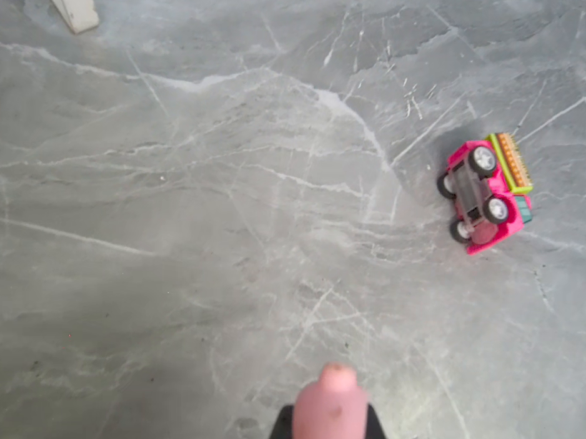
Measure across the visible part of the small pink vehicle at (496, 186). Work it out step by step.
Real span ≈ 3.6 cm
Edge pixels: (454, 204), (528, 174)
Span in the image = √((528 - 454)² + (204 - 174)²) = 80 px
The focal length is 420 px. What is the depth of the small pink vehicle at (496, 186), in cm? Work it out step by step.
Distance = focal length · real span / span in the image = 420 · 3.6 / 80 = 18.9 cm
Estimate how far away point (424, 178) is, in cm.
21.4
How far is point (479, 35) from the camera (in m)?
0.27
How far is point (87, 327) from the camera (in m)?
0.15
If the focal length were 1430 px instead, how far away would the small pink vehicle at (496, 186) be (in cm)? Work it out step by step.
Distance = focal length · real span / span in the image = 1430 · 3.6 / 80 = 64.3 cm
